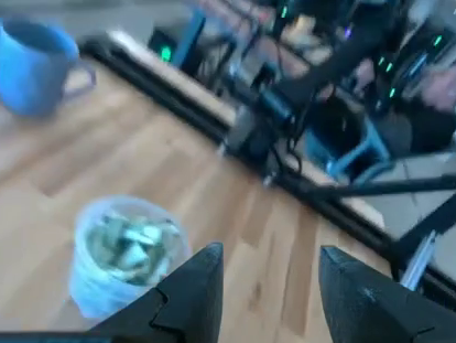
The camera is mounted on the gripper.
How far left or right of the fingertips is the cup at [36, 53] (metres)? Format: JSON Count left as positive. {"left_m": 0.253}
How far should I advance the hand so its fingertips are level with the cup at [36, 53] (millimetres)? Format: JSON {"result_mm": 350}
